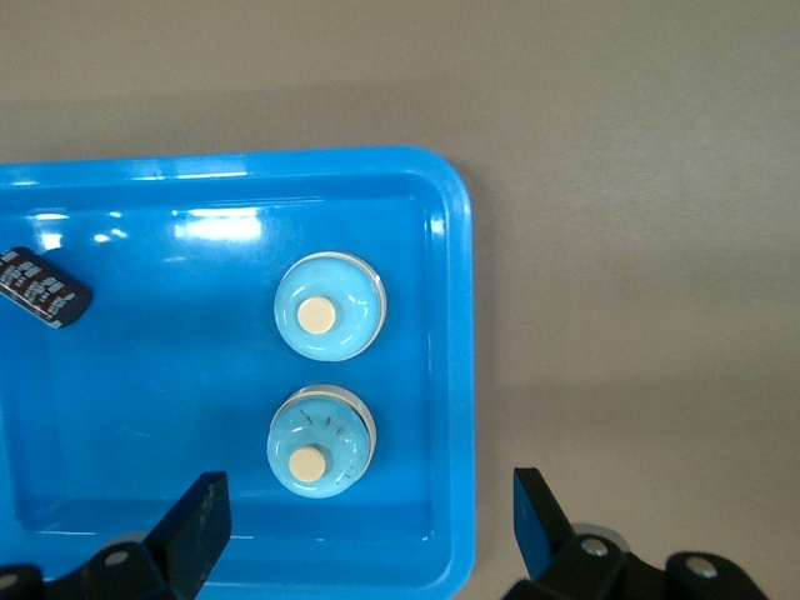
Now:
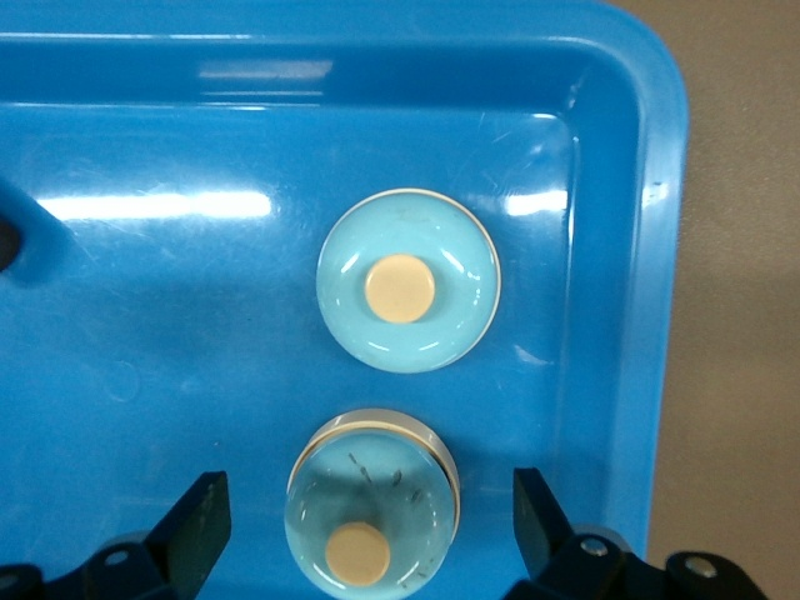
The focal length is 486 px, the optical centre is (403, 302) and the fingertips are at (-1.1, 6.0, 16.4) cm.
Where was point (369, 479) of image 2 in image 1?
[312, 422]
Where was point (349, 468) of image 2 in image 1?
[300, 417]
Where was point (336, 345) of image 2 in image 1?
[290, 347]
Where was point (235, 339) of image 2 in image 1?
[231, 347]
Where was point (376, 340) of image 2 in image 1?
[311, 344]
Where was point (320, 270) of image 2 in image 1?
[275, 305]
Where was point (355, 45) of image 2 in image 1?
[290, 178]
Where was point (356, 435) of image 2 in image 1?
[305, 399]
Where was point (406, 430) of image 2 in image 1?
[336, 395]
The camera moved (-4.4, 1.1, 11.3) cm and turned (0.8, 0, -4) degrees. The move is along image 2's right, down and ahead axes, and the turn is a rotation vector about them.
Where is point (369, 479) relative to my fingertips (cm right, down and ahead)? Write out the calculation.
Match in image 1: (312, 422)
Lens distortion: small
With the camera's turn undone = (312, 422) rotated by (-0.8, 0, 4) degrees = (303, 423)
Parallax in x = 303 − 369 = -66 px
Pixels from centre = 303 − 403 = -100 px
Depth = (focal length × move right − pixels from centre × move ahead) / parallax = (486 × (-4.4) − (-100) × 11.3) / (-66) = (-2138.4 − (-1130)) / (-66) = -1008.4 / (-66) = 15.3 cm
Right of the camera = (x − centre x) × depth / focal length = (369 − 403) × 15.3 / 486 = -1.1 cm
Down from the camera = (y − centre y) × depth / focal length = (479 − 302) × 15.3 / 486 = 5.6 cm
Offset = (right, down, depth) − fingertips = (-1.1, 5.6, 15.3) − (-1.1, 6.0, 16.4) = (0.0, -0.4, -1.1) cm
Between the fingers? yes
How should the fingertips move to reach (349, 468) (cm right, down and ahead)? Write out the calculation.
Match in image 1: (300, 417)
Lens distortion: small
With the camera's turn undone = (300, 417) rotated by (-0.8, 0, 4) degrees = (292, 417)
Parallax in x = 292 − 349 = -57 px
Pixels from centre = 292 − 403 = -111 px
Depth = (focal length × move right − pixels from centre × move ahead) / parallax = (486 × (-4.4) − (-111) × 11.3) / (-57) = (-2138.4 − (-1254.3)) / (-57) = -884.1 / (-57) = 15.5 cm
Right of the camera = (x − centre x) × depth / focal length = (349 − 403) × 15.5 / 486 = -1.7 cm
Down from the camera = (y − centre y) × depth / focal length = (468 − 302) × 15.5 / 486 = 5.3 cm
Offset = (right, down, depth) − fingertips = (-1.7, 5.3, 15.5) − (-1.1, 6.0, 16.4) = (-0.6, -0.7, -0.9) cm
Between the fingers? yes
